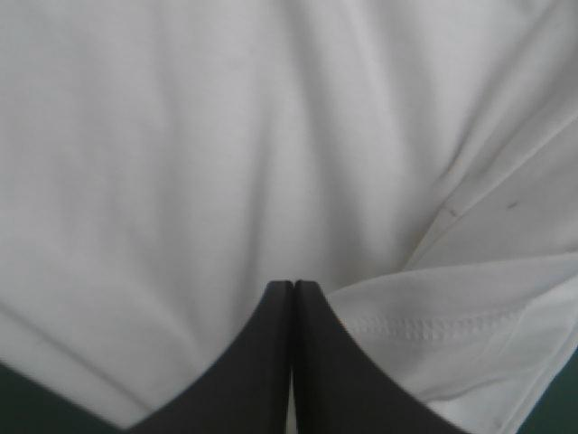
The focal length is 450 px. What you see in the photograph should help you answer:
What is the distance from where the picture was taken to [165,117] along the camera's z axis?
0.187 meters

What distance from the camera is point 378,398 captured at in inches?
2.71

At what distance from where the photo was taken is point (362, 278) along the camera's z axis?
0.593 feet

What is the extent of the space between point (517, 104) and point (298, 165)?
0.276 ft

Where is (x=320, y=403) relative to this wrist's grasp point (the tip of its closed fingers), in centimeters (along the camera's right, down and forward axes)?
(0.3, -0.1, -5.6)

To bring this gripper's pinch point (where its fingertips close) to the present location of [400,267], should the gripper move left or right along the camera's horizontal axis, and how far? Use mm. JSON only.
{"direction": "right", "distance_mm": 43}

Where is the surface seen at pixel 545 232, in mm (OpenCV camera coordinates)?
(94, 13, 165)

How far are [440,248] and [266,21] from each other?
11.2cm

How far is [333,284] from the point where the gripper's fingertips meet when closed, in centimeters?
6.3

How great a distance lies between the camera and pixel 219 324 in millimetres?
192

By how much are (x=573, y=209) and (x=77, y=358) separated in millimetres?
215

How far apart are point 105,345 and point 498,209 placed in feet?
0.578

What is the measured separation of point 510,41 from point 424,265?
0.089 m

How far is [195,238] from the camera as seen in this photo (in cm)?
19.0

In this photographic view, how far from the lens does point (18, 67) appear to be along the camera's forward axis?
0.195 meters

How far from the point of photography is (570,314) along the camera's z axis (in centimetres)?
16.8

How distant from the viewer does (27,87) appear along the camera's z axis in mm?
195

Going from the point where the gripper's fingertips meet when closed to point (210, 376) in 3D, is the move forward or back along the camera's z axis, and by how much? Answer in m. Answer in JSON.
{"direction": "back", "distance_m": 0.047}

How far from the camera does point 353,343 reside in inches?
3.45

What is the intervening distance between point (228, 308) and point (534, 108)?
14.3cm

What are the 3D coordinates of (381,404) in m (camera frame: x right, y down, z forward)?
(0.014, 0.031, 0.067)

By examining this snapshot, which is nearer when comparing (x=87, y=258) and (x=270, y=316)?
(x=270, y=316)

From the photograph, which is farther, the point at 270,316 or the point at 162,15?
the point at 162,15

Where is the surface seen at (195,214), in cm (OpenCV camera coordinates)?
(-3.9, 0.8, 18.9)

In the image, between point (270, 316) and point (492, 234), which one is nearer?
point (270, 316)
